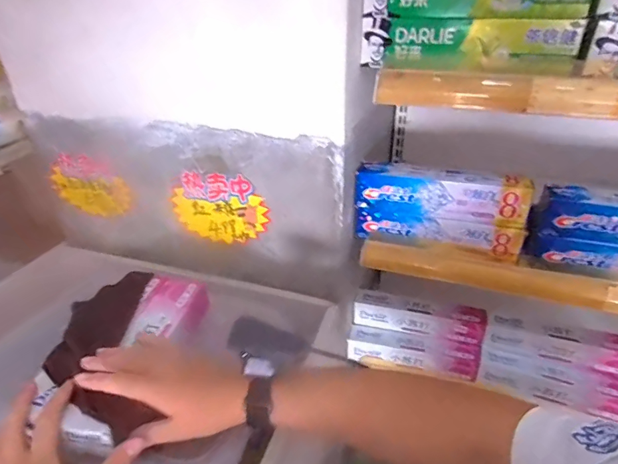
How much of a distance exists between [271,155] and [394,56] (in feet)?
0.64

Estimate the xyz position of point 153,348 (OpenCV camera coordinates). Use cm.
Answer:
(-16.6, 12.4, 43.4)

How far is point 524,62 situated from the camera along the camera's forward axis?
0.45 m

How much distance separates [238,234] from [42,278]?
15.26 inches

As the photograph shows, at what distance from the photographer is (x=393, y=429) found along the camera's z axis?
380 millimetres

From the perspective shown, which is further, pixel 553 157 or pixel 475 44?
pixel 553 157

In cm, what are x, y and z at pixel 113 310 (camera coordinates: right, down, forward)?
(-24.0, 9.7, 50.0)

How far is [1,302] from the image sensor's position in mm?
671

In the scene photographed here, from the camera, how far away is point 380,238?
0.62 metres

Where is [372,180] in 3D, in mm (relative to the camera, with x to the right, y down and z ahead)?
(90, -73, 575)

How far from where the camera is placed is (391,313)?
2.501 ft

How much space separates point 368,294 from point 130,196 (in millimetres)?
455

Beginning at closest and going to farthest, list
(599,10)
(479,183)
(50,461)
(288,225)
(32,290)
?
(50,461)
(599,10)
(479,183)
(288,225)
(32,290)

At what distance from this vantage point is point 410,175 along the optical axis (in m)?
0.57

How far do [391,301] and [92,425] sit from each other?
52.4 cm

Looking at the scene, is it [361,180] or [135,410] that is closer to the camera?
[135,410]

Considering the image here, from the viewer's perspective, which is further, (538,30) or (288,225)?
(288,225)

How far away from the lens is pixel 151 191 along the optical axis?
0.64 metres

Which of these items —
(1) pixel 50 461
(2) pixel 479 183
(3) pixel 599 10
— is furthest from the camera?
(2) pixel 479 183

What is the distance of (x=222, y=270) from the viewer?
2.216 feet

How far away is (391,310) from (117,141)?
54.6 centimetres

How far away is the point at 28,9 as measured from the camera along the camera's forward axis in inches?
20.73

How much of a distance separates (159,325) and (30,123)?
43.0cm
